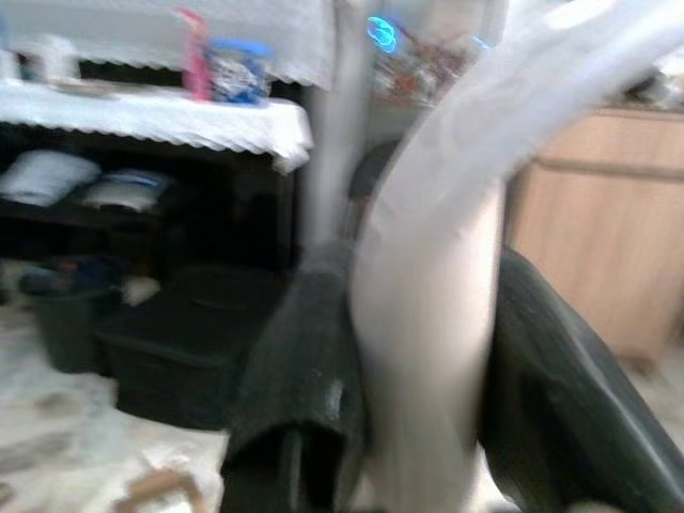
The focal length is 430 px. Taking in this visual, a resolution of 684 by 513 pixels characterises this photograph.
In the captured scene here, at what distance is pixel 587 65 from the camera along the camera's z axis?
0.233 feet

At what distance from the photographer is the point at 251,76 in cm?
116.8

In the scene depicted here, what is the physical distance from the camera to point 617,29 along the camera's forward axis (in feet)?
0.229

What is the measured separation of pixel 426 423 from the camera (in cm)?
6.5

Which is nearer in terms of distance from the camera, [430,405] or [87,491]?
[430,405]

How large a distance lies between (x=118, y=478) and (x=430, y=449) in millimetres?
1104

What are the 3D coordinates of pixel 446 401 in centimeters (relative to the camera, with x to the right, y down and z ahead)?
(1.5, 2.2, 6.4)

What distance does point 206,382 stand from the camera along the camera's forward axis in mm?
971

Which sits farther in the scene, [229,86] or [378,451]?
[229,86]

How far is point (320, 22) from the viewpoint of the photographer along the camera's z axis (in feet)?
4.090

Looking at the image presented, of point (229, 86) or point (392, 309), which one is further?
point (229, 86)

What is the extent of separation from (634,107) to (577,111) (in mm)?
1331

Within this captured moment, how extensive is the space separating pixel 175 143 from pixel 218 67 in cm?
23.7

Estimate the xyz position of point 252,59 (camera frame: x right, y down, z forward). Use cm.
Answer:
(-24.3, -50.6, 115.5)

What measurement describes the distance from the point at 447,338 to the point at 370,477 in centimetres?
3.2

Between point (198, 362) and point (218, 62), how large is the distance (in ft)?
2.547

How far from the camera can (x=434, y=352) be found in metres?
0.060

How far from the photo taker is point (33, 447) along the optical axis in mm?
980

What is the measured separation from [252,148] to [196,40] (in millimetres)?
314

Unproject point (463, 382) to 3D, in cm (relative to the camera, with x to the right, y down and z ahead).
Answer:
(1.7, 1.9, 6.3)

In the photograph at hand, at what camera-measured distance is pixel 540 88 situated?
0.240ft
